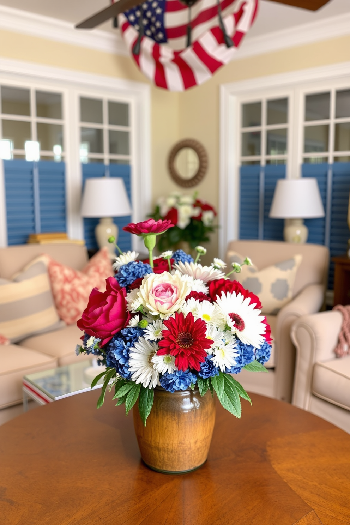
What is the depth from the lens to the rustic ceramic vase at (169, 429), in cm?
109.1
